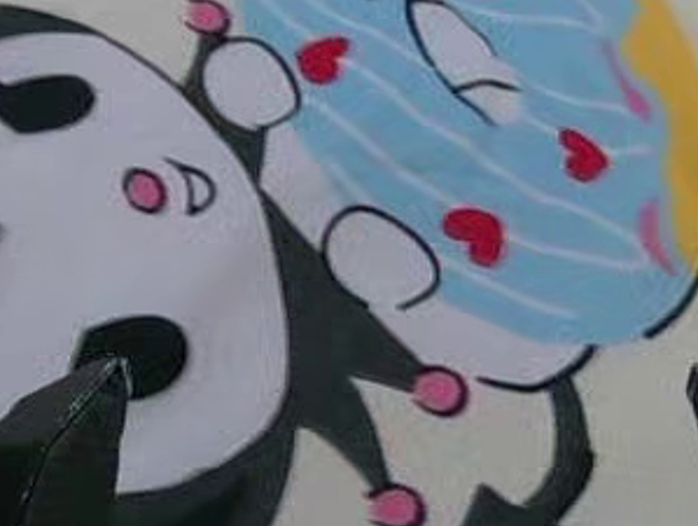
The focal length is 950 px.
At what distance from the camera does the spot at pixel (332, 99) appear (centimeters)?
Answer:
Around 21.5 centimeters
Along the viewing direction, how far away is the spot at pixel (519, 354) (centimeters)?
Answer:
Around 19.1 centimeters
depth of the spot at pixel (267, 281)
Measure in centimeters.
Answer:
Around 18.9 centimeters
Tell me the distance from the camera to the spot at pixel (346, 309). Measure in centimeters.
Answer:
Around 19.0 centimeters
Estimate the true distance between the spot at pixel (519, 354) and the spot at pixel (521, 438). Measure in centimeters.
Answer:
Around 1.8 centimeters
distance from the spot at pixel (608, 414) to the spot at pixel (332, 99) (centimeters)?
Answer:
Around 9.0 centimeters
Please report the distance between the lens and the spot at pixel (435, 337). Measure in centimeters.
Answer:
Around 19.0 centimeters
how far away is the spot at pixel (435, 337) from the spot at pixel (267, 281)
Measure in centimeters.
Answer:
Around 3.5 centimeters
